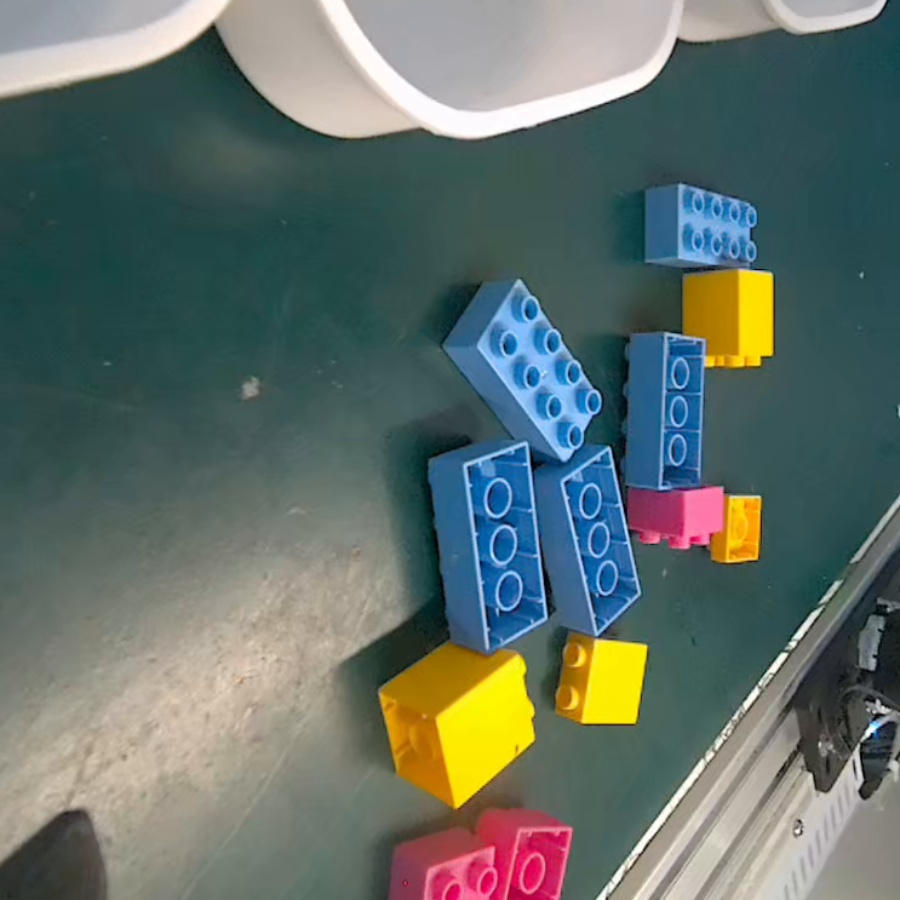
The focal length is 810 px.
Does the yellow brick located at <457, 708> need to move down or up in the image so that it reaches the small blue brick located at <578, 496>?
Up
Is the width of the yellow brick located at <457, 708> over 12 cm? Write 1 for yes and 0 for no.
0
